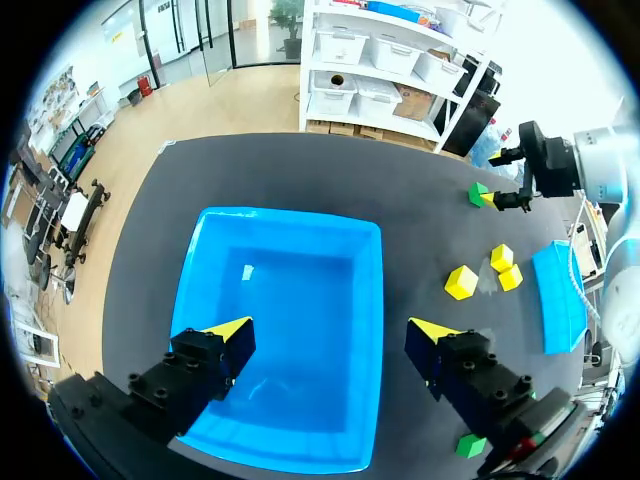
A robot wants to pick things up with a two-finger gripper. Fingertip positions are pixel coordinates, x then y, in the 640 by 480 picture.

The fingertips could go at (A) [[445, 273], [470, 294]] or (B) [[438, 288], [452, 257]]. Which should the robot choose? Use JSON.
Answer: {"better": "A", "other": "slips"}

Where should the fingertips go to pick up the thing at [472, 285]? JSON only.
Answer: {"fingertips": [[439, 267], [475, 299]]}

